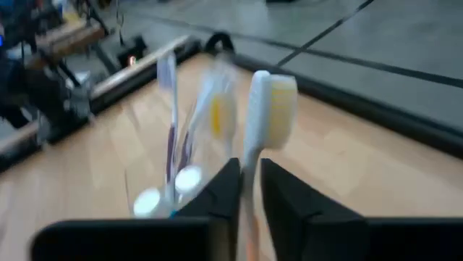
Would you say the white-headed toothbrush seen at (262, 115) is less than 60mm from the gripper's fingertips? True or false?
true
